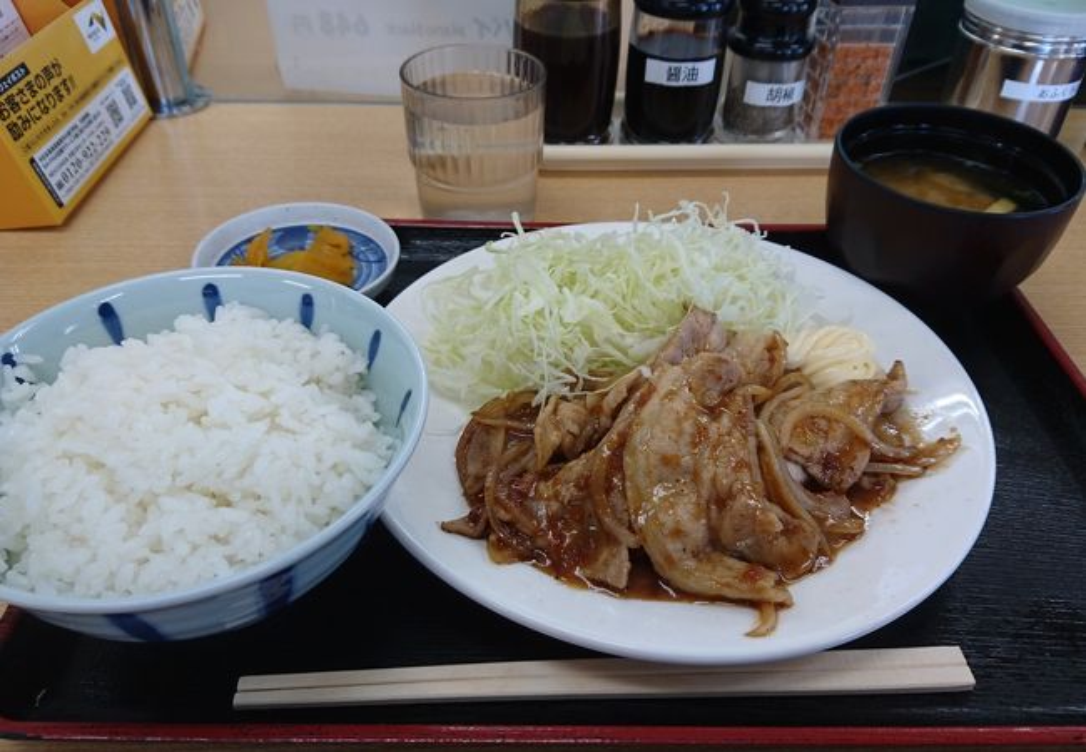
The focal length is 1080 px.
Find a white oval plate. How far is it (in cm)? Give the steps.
Location: (720, 629)
Opposite edges: (410, 548), (991, 483)
Size in the image = sqrt((991 - 410)^2 + (548 - 483)^2) = 585 px
True size ≈ 18.2 cm
Depth = focal length * true size / size in the image = 1080 * 18.2 / 585 = 33.6 cm
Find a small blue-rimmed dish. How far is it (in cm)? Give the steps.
Location: (301, 234)
Opposite edges: (204, 236), (398, 246)
Size in the image = sqrt((398 - 204)^2 + (246 - 236)^2) = 194 px
True size ≈ 8.6 cm
Depth = focal length * true size / size in the image = 1080 * 8.6 / 194 = 47.9 cm
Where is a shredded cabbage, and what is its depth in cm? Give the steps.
Location: (597, 303)
Opposite edges: (423, 343), (784, 259)
Size in the image = sqrt((784 - 423)^2 + (343 - 259)^2) = 371 px
True size ≈ 14.6 cm
Depth = focal length * true size / size in the image = 1080 * 14.6 / 371 = 42.5 cm
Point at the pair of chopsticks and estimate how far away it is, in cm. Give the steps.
Location: (615, 682)
Opposite edges: (234, 697), (971, 672)
Size in the image = sqrt((971 - 234)^2 + (697 - 672)^2) = 737 px
True size ≈ 21.8 cm
Depth = focal length * true size / size in the image = 1080 * 21.8 / 737 = 31.9 cm
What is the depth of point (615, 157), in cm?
56.6
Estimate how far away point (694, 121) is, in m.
0.572
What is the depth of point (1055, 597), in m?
0.348
